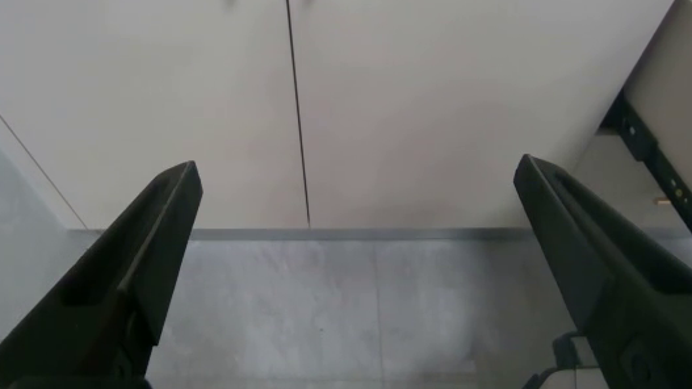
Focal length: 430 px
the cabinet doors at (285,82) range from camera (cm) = 50.9
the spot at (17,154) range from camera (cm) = 57.5
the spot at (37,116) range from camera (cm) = 52.9
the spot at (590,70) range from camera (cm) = 51.6
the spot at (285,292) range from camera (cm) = 76.3
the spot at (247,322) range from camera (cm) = 72.6
